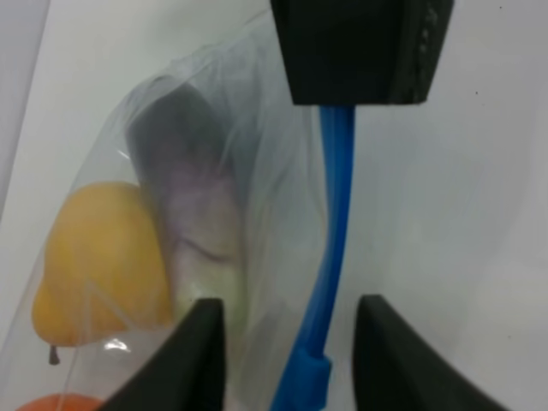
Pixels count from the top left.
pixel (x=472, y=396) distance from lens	0.081 m
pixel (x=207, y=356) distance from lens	0.100 m
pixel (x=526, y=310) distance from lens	0.169 m
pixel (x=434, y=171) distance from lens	0.196 m
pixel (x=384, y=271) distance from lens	0.200 m
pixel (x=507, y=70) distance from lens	0.189 m
